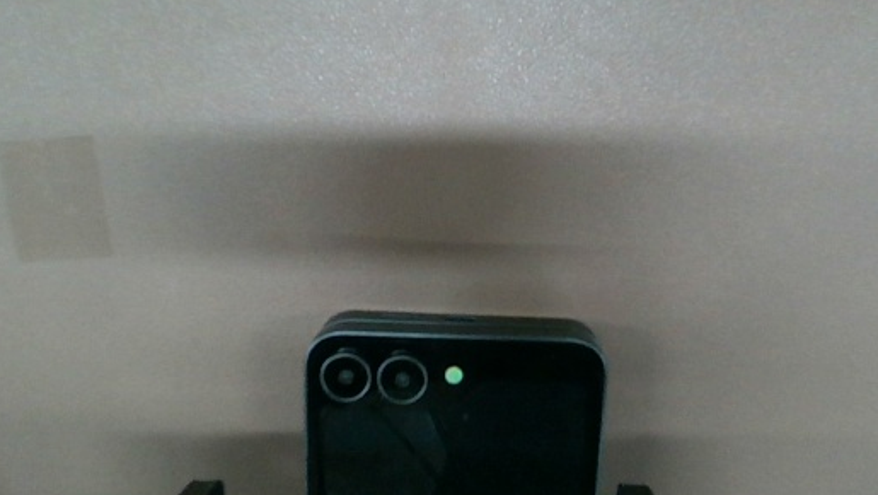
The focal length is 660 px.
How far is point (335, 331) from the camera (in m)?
0.148
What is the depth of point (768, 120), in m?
0.159
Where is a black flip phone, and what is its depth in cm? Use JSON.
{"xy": [456, 427], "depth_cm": 15.3}
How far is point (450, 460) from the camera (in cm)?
15.4
